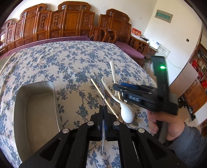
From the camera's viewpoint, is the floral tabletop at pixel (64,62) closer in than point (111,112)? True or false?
False.
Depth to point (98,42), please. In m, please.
0.629 m.
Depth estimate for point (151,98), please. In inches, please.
5.1 in.
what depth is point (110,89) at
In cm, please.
28.6 cm.
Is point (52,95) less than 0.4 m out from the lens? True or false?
True.
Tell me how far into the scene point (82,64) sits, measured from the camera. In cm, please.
34.6 cm.
